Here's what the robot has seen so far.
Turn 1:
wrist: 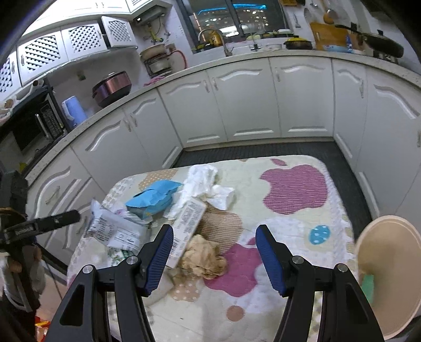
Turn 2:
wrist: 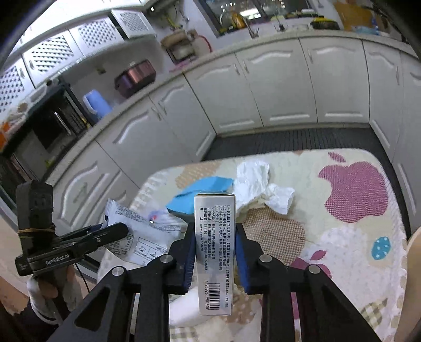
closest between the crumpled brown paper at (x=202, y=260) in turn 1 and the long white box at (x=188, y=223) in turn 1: the crumpled brown paper
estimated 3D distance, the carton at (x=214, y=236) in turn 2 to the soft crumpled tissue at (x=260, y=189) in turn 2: 14 centimeters
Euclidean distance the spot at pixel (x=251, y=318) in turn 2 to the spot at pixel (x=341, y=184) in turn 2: 22 centimeters
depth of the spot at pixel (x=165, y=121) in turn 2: 96 centimeters
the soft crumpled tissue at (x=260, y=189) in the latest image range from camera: 22 centimeters
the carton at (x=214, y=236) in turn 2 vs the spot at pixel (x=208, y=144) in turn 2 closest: the carton at (x=214, y=236) in turn 2
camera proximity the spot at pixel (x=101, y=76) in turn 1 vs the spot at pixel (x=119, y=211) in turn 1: the spot at pixel (x=119, y=211) in turn 1
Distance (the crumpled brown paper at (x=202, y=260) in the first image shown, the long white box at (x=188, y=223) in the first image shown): 5 centimeters
